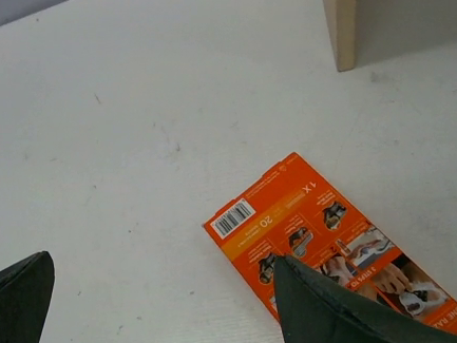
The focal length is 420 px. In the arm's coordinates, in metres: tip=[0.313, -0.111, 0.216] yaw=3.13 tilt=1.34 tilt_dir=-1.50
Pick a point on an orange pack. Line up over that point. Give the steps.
Orange pack: at (291, 213)
Going straight down, the gripper lands at: (259, 340)
Gap right in the picture ≈ 0.035 m
Gap up in the picture ≈ 0.090 m
Picture right, in the arm's axes = (cos(yaw), sin(yaw)) = (cos(3.13), sin(3.13)) = (-1.000, 0.012)
Picture up, in the arm's axes = (-sin(yaw), cos(yaw)) = (-0.012, -1.000)
Move = gap right × picture right + gap up × picture up = 0.035 × (-1.000, 0.012) + 0.090 × (-0.012, -1.000) = (-0.036, -0.090) m
New position = tip + move = (0.313, -0.111) + (-0.036, -0.090) = (0.277, -0.201) m
Distance to move = √((-0.036)² + (-0.090)²) = 0.097 m
Lined up before the move (within 0.02 m)? 0.097 ≥ 0.02, so no
